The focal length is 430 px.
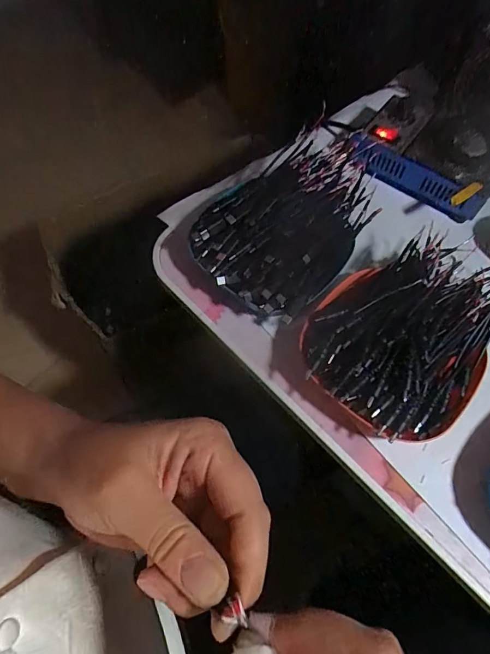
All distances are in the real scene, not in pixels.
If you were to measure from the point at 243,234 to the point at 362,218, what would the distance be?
0.123 meters

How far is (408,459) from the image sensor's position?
34.4cm

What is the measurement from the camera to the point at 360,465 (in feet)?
1.117

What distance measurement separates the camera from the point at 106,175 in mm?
757

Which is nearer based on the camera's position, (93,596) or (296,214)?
(93,596)

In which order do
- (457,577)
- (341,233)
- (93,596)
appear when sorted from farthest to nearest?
1. (341,233)
2. (457,577)
3. (93,596)

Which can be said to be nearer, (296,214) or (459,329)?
(459,329)

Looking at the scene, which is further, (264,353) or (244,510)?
(264,353)

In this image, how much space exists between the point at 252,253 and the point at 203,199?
0.412 ft

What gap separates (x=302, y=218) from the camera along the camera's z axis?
0.398 meters

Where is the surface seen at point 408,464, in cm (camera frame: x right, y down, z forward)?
(12.9, 10.8, 34.2)

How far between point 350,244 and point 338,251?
0.018 meters

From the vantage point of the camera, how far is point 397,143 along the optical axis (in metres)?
0.452

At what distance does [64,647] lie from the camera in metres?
0.197

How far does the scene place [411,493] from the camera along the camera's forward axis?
334mm

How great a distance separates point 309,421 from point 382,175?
0.857 feet

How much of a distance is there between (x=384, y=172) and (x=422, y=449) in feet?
0.885

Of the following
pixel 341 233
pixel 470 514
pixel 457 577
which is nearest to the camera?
pixel 457 577

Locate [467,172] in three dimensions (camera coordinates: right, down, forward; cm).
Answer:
(22.1, -15.3, 43.1)

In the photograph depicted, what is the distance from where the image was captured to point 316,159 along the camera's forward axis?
414mm

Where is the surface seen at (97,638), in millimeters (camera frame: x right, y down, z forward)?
(-72, 152, 212)

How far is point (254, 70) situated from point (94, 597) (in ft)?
2.128

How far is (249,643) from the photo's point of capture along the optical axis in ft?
0.501
